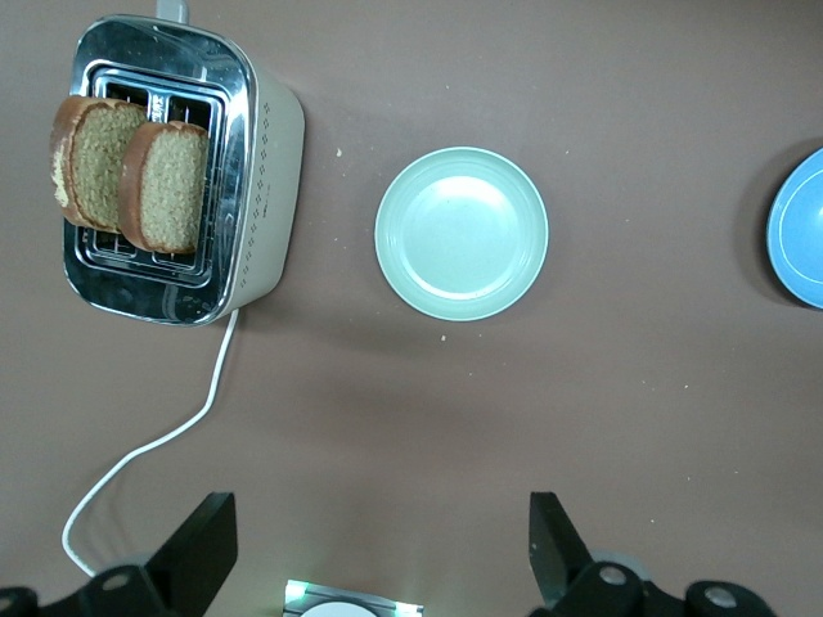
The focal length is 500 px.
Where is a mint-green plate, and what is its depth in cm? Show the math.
Position in the image: (461, 230)
Edge pixels: (400, 295), (523, 173)
Apparent size = √((523 - 400)² + (295 - 173)²) = 173 px
Real size ≈ 19.7 cm
Depth = focal length · real size / apparent size = 500 · 19.7 / 173 = 56.9 cm
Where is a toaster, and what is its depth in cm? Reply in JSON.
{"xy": [187, 73], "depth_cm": 39.5}
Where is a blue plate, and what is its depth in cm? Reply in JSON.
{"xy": [795, 219], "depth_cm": 57.4}
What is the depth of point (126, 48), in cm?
39.2
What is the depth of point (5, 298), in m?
0.627
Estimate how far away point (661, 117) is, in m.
0.563
